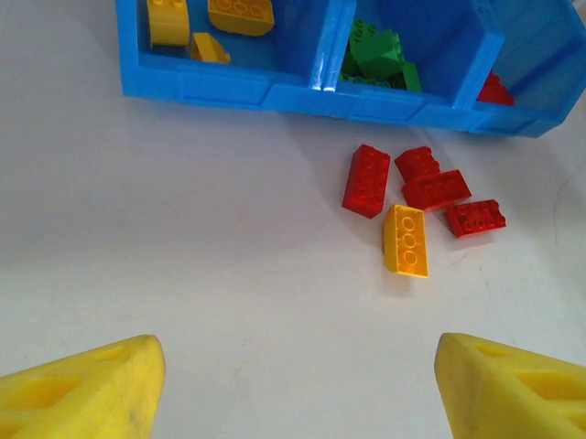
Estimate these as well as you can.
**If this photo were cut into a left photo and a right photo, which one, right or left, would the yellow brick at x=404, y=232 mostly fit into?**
right

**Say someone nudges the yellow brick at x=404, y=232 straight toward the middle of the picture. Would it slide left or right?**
left

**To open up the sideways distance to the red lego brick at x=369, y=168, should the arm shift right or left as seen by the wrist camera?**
left

